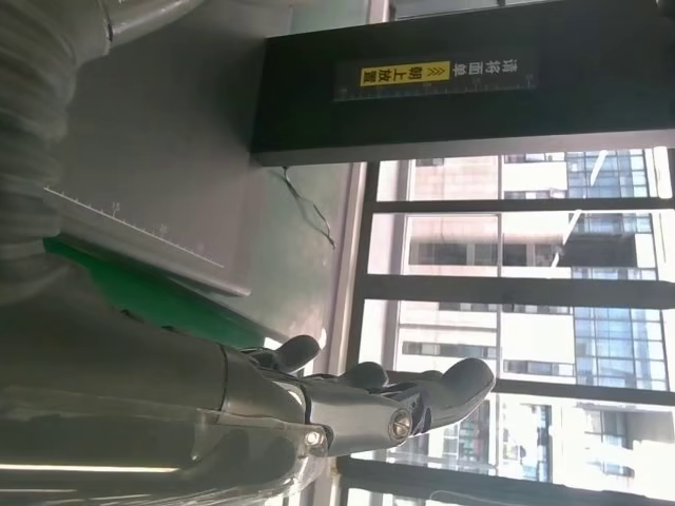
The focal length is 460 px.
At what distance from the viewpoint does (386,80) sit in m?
0.425

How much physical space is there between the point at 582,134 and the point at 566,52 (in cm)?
7.8

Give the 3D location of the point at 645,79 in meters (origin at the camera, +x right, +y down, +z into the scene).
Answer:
(0.254, -0.143, 0.355)

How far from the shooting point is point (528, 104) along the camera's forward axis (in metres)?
0.379

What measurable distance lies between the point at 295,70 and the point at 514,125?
22.0cm

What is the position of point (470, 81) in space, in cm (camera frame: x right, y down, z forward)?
(12.0, -15.3, 40.0)

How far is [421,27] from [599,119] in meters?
0.184

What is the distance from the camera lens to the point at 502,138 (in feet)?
1.252

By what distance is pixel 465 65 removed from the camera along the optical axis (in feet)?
1.328

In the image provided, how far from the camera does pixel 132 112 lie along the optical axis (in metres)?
0.312

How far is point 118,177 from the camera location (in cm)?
30.1

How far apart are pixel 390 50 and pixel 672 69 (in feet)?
0.788

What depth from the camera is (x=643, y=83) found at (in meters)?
0.354

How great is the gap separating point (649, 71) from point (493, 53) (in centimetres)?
12.8

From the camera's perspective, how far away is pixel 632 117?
35.2 cm

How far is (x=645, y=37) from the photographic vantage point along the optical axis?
36.1cm

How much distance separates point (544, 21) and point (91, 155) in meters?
0.378

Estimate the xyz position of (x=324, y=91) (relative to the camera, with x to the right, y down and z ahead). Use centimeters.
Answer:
(-1.2, -15.6, 44.2)
